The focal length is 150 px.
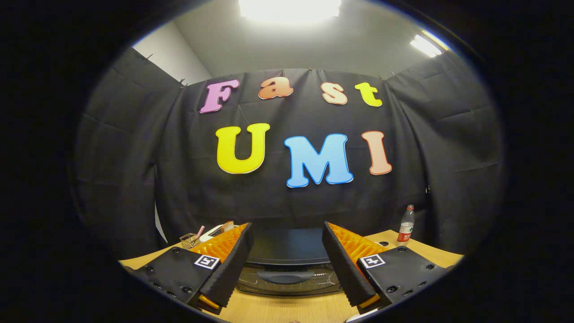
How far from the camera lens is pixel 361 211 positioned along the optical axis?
711 millimetres

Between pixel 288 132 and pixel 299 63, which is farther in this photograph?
pixel 299 63

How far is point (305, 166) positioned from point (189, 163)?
0.693 metres

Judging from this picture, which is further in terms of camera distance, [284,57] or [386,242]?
[284,57]

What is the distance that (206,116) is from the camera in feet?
2.663

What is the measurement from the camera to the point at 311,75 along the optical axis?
921 millimetres

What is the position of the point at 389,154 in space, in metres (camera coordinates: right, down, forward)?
(0.624, -0.094, 0.784)

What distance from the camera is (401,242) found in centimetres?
40.1

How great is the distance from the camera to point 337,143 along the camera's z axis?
2.578 ft

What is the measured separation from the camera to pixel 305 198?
0.726m

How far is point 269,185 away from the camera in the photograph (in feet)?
2.417

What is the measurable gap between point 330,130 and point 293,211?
1.815 ft

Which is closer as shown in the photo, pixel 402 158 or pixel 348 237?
pixel 348 237

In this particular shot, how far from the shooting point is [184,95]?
856mm

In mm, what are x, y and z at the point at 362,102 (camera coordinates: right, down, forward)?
(513, -539, 871)

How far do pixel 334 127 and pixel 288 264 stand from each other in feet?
2.637

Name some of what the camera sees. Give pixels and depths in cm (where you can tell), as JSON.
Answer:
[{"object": "small wire basket", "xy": [190, 240]}, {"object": "curved handle", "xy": [285, 277]}, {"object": "wooden table", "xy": [287, 309]}, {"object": "dark toaster oven", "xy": [287, 251], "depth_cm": 29.7}, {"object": "red cap", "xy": [410, 207], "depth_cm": 43.6}]

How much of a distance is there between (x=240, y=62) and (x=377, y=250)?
2.976 metres
